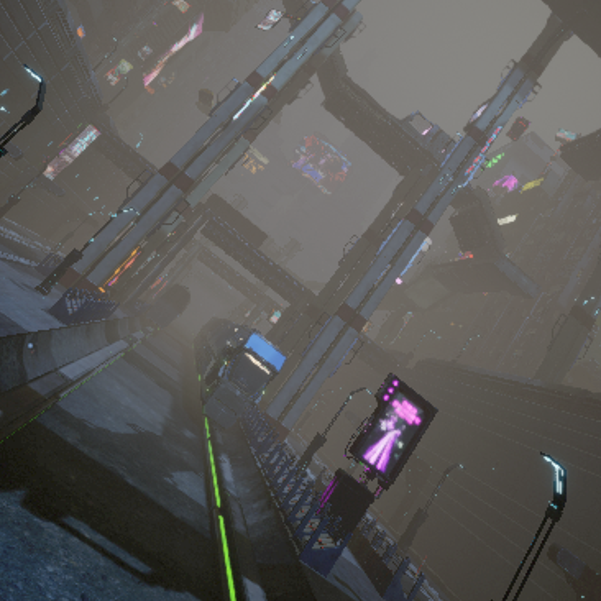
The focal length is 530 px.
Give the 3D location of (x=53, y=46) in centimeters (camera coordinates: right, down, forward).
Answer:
(-1634, -1710, 3496)

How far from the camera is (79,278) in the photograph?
114 ft

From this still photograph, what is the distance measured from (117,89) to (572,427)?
7590 centimetres

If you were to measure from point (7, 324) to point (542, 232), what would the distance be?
69.6 meters

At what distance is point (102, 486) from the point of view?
14.4 metres

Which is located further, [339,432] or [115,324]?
[339,432]

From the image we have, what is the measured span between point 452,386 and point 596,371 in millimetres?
21081

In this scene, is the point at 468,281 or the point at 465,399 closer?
the point at 465,399

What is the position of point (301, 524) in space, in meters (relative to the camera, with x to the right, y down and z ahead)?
(0.16, 6.57, 17.02)

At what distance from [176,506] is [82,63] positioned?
36836 mm

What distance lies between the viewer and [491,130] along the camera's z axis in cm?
4014

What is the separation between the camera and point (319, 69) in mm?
53325

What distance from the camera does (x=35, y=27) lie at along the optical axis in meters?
32.0

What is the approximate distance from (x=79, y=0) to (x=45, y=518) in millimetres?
55759

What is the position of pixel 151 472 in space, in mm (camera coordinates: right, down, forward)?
(-4519, 5202, 18078)

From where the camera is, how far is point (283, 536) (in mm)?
17476

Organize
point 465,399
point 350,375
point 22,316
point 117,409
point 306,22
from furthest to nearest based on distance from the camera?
1. point 350,375
2. point 465,399
3. point 306,22
4. point 117,409
5. point 22,316

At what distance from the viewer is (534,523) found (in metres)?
28.8

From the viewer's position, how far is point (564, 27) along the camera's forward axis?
40.0 metres

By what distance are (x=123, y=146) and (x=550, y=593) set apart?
48547 mm

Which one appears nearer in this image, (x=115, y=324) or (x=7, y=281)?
(x=7, y=281)

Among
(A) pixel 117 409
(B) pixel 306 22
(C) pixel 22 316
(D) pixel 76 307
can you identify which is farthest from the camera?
(B) pixel 306 22

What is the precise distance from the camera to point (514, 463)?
33.1 metres
